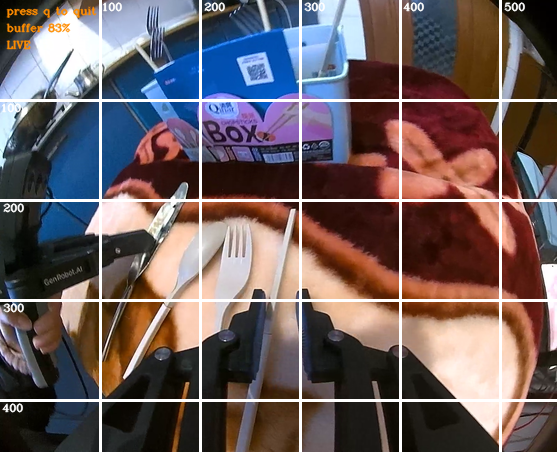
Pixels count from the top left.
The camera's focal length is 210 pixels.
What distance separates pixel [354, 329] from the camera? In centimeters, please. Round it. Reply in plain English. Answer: The image puts pixel [354, 329] at a depth of 11 centimetres.
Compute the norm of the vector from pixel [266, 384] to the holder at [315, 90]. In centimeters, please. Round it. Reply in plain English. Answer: The vector from pixel [266, 384] to the holder at [315, 90] has a length of 19 centimetres.
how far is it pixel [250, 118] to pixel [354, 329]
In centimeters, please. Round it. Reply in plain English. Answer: Going straight from pixel [250, 118] to pixel [354, 329] covers 16 centimetres.
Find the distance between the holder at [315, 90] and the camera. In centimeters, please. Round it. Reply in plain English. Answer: The holder at [315, 90] is at a depth of 12 centimetres.
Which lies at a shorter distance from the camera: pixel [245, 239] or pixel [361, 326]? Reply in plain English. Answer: Pixel [245, 239] and pixel [361, 326] differ in depth, and the closer of them is pixel [361, 326].
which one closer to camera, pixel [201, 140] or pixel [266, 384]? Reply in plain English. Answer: Depth-wise, of pixel [201, 140] and pixel [266, 384], the nearer is pixel [266, 384].
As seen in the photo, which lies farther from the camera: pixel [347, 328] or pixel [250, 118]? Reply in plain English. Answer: From the camera's viewpoint, the farther of pixel [347, 328] and pixel [250, 118] is pixel [250, 118].
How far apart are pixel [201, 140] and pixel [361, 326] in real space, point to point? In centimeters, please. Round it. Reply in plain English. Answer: Pixel [201, 140] and pixel [361, 326] are 20 centimetres apart.
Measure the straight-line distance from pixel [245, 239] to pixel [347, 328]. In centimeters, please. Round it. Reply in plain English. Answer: A straight line from pixel [245, 239] to pixel [347, 328] would be 9 centimetres long.
